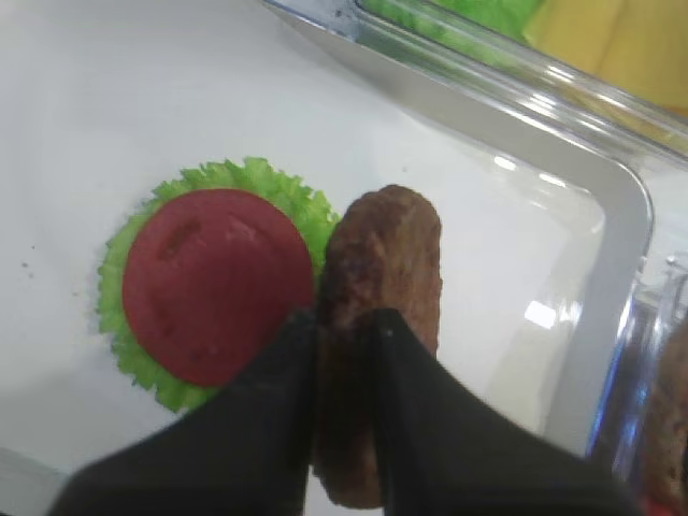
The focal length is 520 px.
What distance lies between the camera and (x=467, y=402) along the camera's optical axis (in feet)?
0.26

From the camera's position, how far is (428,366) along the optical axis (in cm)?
9.0

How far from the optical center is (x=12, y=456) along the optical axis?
226mm

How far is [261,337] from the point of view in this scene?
0.711 feet

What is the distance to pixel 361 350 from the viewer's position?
0.372 feet

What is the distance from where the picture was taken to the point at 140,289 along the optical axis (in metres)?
0.22

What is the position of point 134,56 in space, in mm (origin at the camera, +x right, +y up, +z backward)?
(-106, 93, -265)

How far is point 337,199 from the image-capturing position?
0.883 ft

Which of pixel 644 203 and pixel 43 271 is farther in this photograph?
pixel 644 203

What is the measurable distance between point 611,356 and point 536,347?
3.5 centimetres

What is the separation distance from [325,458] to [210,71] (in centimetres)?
21.4

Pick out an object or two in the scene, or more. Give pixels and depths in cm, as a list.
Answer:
- meat patty [404,262]: 12.6 cm
- tray [619,281]: 26.9 cm

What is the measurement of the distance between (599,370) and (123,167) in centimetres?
24.8

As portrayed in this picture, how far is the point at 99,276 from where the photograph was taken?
245mm

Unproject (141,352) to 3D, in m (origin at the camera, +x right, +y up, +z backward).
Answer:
(-0.085, -0.046, -0.218)

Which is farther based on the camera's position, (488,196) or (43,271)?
(488,196)

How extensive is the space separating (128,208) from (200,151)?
0.144ft

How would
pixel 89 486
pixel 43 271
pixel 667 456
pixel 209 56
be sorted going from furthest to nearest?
pixel 209 56 → pixel 43 271 → pixel 667 456 → pixel 89 486
